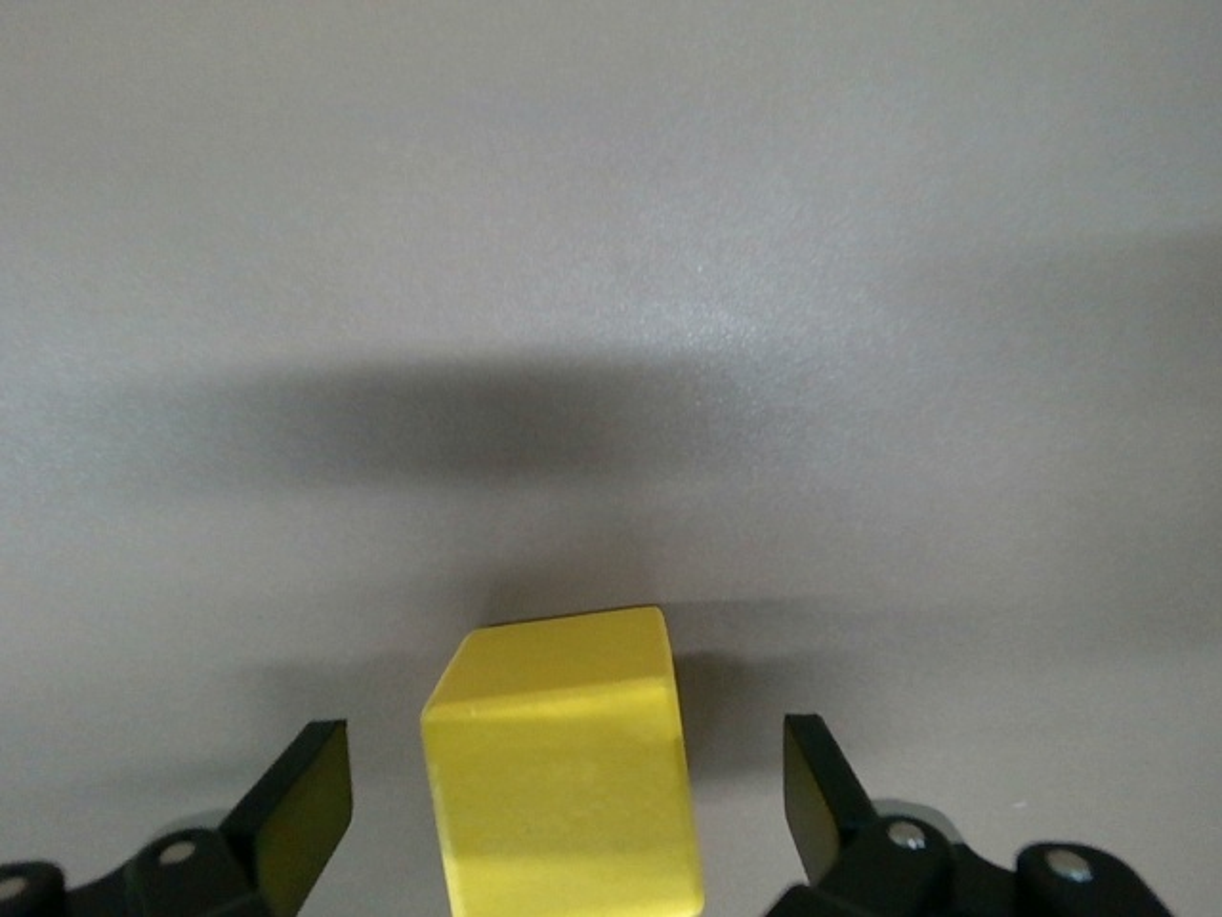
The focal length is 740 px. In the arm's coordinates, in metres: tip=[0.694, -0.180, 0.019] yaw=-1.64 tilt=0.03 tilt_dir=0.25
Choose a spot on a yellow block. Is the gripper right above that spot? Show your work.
Yellow block: at (548, 721)
Going straight down, the gripper lands at: (567, 730)
Offset right in the image ≈ -0.001 m
Offset up in the image ≈ 0.013 m
Image right, in the arm's axes = (cos(yaw), sin(yaw)) = (cos(-1.64), sin(-1.64)) = (-0.069, -0.998)
Image up, in the arm's axes = (-sin(yaw), cos(yaw)) = (0.998, -0.069)
Move = offset right × image right + offset up × image up = -0.001 × (-0.069, -0.998) + 0.013 × (0.998, -0.069) = (0.013, 0.000) m
Target = tip + move = (0.694, -0.180) + (0.013, 0.000) = (0.707, -0.180) m
Length of the move = √(0.013² + 0.000²) = 0.013 m
Lined up (within 0.02 m)? 0.013 < 0.02, so yes
